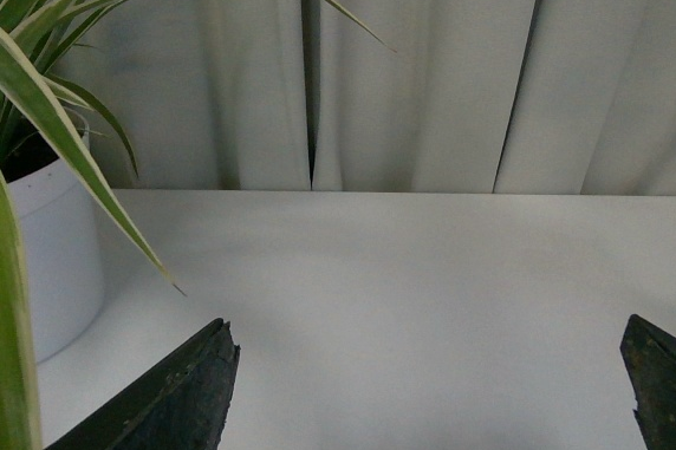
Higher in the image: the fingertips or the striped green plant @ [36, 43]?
The striped green plant @ [36, 43] is higher in the image.
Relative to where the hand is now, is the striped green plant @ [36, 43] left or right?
Left, as far as I can tell.
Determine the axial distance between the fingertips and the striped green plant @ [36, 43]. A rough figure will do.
21 centimetres or so.
